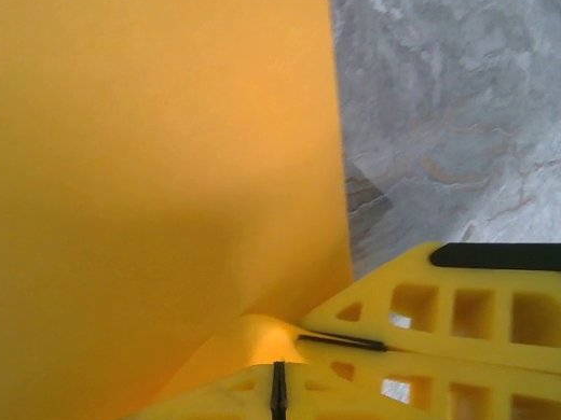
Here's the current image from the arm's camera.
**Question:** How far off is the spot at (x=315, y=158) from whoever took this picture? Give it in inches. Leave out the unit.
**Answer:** 4.0

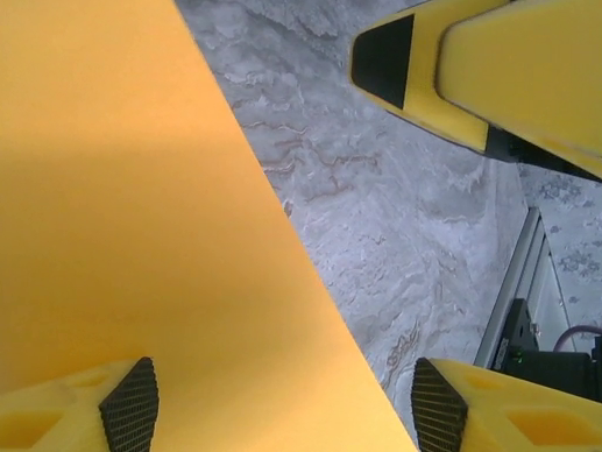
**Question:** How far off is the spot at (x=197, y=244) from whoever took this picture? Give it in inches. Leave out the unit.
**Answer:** 3.8

